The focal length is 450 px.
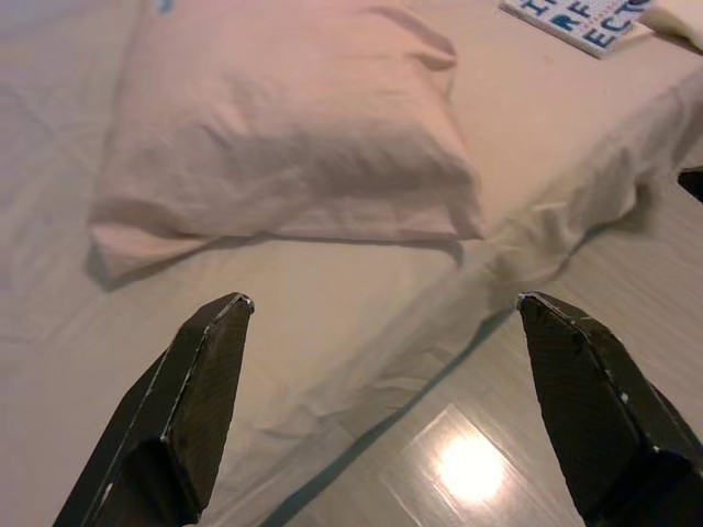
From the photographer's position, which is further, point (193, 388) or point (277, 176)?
point (277, 176)

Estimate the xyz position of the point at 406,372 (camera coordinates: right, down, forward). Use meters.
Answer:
(0.067, 0.136, 0.570)

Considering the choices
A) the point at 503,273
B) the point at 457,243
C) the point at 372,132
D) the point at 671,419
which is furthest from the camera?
the point at 503,273

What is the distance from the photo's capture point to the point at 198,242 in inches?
20.43

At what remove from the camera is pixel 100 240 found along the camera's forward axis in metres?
0.482

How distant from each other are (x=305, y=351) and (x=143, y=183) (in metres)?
0.244

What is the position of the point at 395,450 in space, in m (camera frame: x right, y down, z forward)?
(0.077, 0.342, 0.827)

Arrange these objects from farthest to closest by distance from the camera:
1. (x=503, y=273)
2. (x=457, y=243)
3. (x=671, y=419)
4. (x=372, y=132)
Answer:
(x=503, y=273)
(x=457, y=243)
(x=372, y=132)
(x=671, y=419)

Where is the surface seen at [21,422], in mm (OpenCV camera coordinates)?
(-333, 157, 448)

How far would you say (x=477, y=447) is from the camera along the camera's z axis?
0.821 metres

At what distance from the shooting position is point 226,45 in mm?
468

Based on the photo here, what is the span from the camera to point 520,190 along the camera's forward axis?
544 millimetres

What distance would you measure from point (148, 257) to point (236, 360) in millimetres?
451

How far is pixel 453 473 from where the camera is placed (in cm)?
79.9

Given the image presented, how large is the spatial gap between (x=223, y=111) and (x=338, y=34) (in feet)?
0.475

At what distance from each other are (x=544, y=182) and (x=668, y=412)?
53.2 cm

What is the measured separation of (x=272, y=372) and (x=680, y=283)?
970mm

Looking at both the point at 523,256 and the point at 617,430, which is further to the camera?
the point at 523,256

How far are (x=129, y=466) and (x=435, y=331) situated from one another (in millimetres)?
507

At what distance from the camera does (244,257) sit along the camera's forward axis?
0.517 meters

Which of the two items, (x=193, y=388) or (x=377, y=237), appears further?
(x=377, y=237)

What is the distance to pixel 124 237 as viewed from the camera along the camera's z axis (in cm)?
49.0

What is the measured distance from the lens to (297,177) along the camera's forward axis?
18.37 inches
